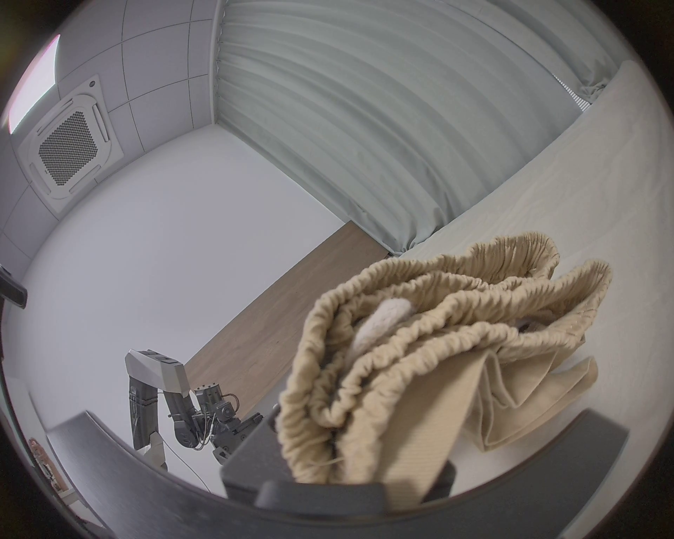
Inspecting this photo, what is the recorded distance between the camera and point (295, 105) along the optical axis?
38.89 inches

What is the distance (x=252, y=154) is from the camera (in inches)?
57.54

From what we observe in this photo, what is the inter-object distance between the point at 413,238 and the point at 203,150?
2.07 meters

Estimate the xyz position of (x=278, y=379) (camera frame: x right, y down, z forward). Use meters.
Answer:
(-0.293, 0.547, 0.811)

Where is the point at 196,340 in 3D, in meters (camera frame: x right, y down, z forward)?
(-0.753, 0.378, 0.794)

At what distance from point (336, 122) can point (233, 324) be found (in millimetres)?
1320

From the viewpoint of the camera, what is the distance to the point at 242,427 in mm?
239

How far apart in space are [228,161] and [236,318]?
140.2cm

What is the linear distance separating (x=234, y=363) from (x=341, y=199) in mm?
1264

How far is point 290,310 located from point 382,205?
2.907ft

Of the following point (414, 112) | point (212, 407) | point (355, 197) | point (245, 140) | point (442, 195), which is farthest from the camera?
point (245, 140)

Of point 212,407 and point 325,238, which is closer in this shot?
point 212,407

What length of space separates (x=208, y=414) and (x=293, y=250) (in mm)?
1031

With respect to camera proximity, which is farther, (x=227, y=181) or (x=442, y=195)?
(x=227, y=181)

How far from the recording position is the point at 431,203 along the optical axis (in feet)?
3.02

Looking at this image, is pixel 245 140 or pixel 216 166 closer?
pixel 216 166

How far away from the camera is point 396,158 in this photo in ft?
2.91

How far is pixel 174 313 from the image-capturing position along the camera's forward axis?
0.81 meters

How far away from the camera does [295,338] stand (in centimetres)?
92.4

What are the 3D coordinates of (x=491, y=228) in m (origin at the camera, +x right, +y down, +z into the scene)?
(0.497, -0.132, 0.466)

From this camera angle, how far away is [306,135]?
3.660 feet

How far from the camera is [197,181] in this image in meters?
1.17

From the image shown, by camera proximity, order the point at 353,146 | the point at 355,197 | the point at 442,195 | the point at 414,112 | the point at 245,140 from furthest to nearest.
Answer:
1. the point at 245,140
2. the point at 355,197
3. the point at 353,146
4. the point at 442,195
5. the point at 414,112
